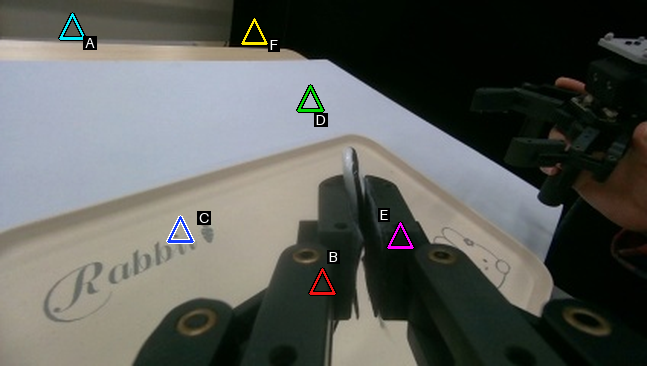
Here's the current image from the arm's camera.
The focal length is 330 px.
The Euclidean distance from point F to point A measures 658 mm.
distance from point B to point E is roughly 23 mm
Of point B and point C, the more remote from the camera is point C.
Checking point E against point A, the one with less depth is point E.
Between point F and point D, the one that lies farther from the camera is point F.
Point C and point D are 320 mm apart.
